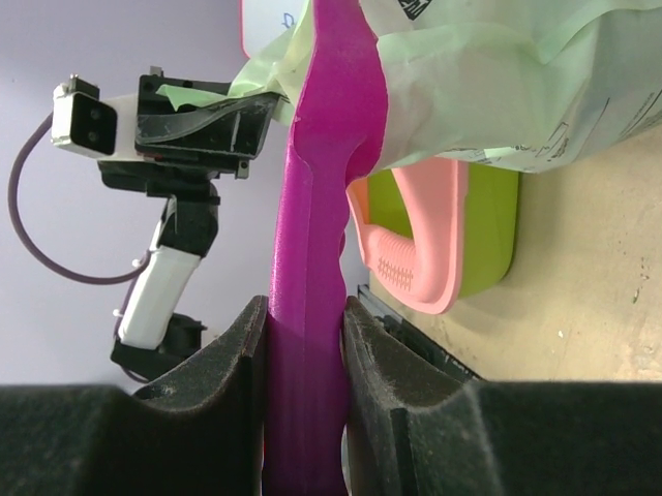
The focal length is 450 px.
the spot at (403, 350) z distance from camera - 4 inches.
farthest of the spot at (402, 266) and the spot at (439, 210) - The spot at (402, 266).
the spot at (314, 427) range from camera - 4 inches.
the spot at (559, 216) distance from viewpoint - 16 inches.
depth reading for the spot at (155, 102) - 14 inches.
